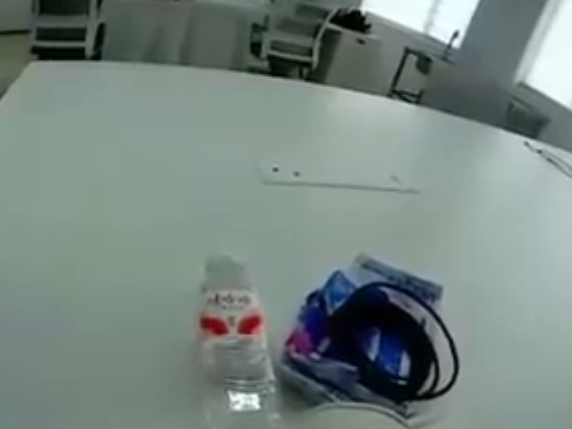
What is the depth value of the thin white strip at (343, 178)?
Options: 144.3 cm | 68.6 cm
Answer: 68.6 cm
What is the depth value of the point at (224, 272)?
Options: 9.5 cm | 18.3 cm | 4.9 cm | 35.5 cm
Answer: 35.5 cm
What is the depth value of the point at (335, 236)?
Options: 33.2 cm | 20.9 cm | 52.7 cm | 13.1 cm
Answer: 52.7 cm
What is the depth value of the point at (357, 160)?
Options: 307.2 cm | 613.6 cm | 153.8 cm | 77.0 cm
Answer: 77.0 cm
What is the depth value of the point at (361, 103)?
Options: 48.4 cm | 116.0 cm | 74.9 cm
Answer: 116.0 cm
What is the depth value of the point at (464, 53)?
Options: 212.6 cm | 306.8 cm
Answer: 306.8 cm
